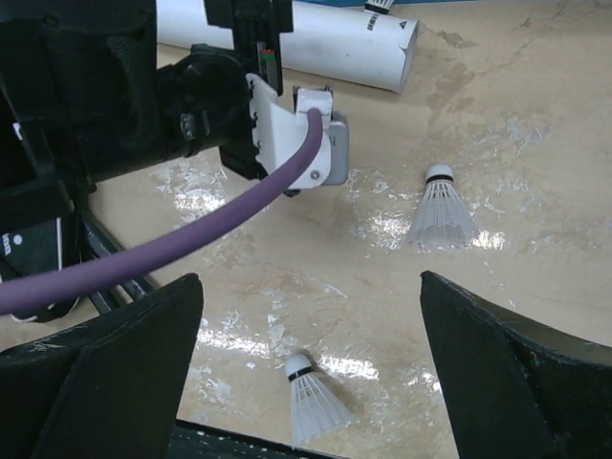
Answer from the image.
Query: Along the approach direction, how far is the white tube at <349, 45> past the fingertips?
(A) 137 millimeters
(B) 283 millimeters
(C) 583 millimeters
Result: (B) 283 millimeters
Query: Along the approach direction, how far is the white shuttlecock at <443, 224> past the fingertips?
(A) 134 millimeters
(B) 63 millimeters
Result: (A) 134 millimeters
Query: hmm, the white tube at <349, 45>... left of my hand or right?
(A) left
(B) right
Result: (B) right
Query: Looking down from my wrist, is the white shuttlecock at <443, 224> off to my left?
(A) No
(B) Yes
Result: (A) No
